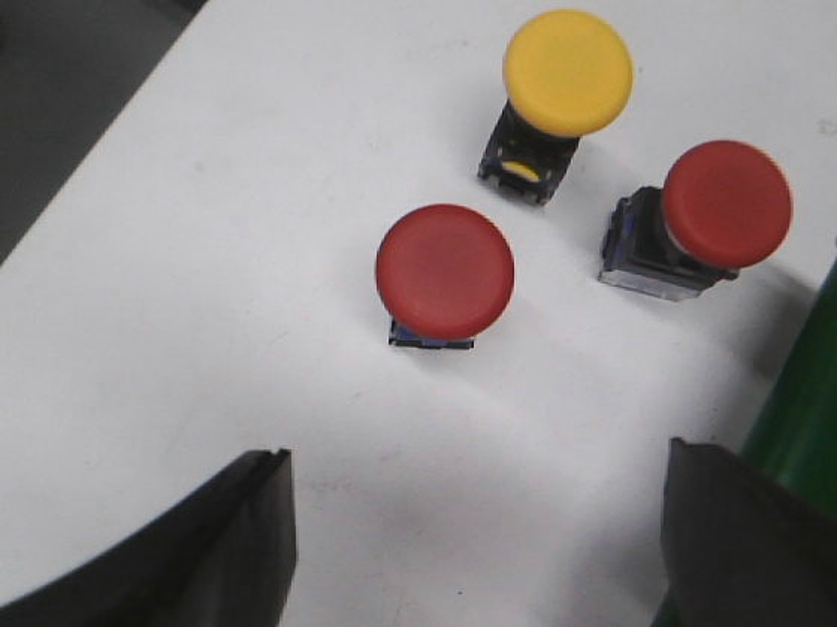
(1) If detections are sorted by top-left-origin y in descending order, which comes first, the yellow button near column 565, row 58 or the red button near column 443, row 264?
Solution: the red button
(2) After rotating the image 180 degrees, would the yellow button near column 565, row 58 be shown lower than the red button near column 443, row 264?
Solution: yes
